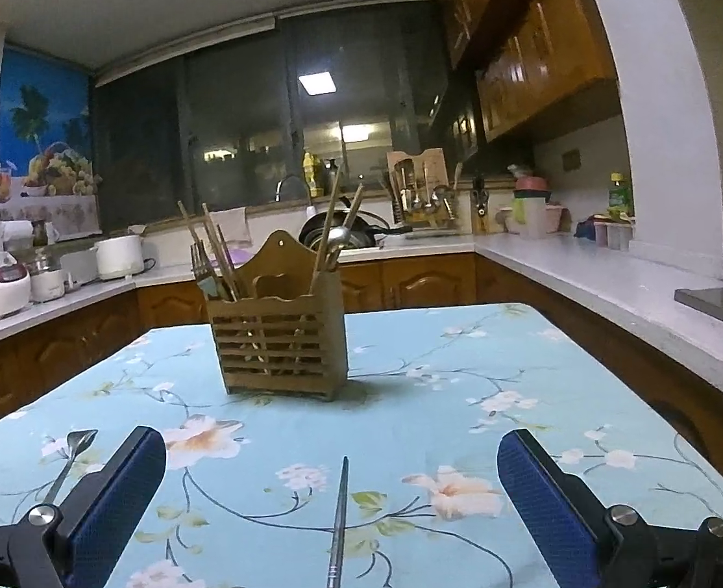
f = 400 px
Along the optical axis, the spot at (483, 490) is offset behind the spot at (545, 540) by 0.17 m.
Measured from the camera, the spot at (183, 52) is 1.97 m away.
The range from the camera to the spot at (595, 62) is 0.76 m.
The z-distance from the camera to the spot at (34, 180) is 1.55 m.
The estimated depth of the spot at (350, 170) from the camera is 2.08 m.
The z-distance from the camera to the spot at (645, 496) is 0.19 m.
